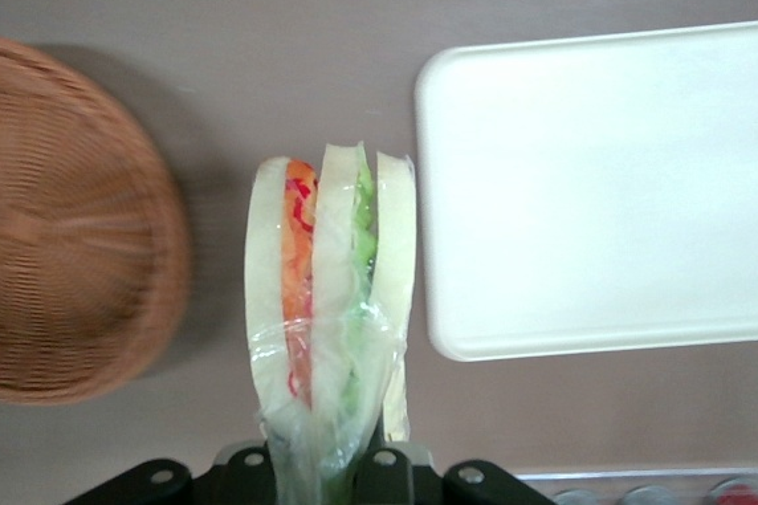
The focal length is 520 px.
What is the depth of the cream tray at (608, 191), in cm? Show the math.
Actual size ≈ 27.1 cm
Edge pixels: (601, 36), (623, 348)
Size in the image = √((623 − 601)² + (348 − 36)²) = 313 px
Distance = focal length × actual size / size in the image = 520 × 27.1 / 313 = 45.0 cm
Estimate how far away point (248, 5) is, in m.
0.386
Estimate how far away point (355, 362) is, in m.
0.125
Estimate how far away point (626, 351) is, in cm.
47.4
